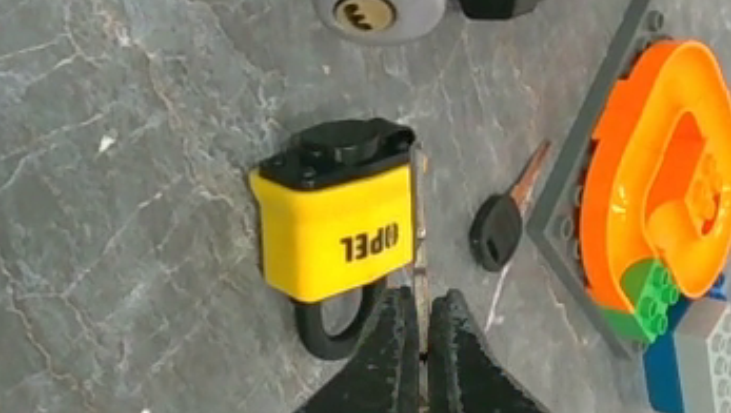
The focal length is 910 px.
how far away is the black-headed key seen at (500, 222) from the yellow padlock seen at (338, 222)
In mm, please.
Around 113 mm, point to point.
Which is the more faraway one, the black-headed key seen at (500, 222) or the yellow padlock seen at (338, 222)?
That's the black-headed key.
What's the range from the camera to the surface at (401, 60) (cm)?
Maybe 29.7 cm.
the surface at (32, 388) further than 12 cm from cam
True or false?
true
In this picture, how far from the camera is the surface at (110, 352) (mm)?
I'd estimate 232 mm.
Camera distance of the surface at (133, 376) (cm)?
Roughly 23.9 cm from the viewpoint.
